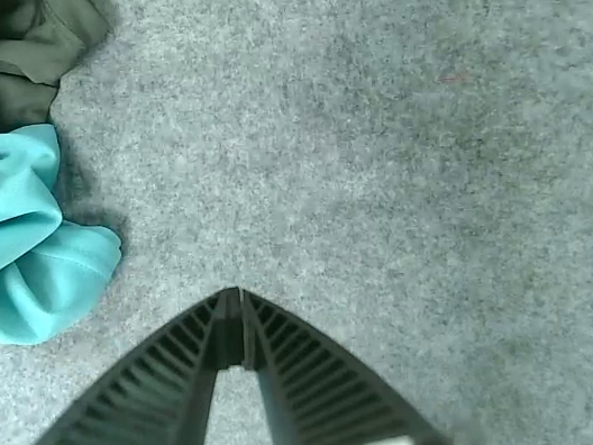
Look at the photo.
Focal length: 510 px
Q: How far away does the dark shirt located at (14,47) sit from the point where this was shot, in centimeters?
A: 23.0
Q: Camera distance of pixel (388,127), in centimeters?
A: 25.2
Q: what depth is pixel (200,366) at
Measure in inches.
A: 4.0
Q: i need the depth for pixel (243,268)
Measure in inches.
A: 10.2
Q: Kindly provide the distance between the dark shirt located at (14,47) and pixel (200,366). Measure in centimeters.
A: 20.2
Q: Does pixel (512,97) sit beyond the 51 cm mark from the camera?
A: no
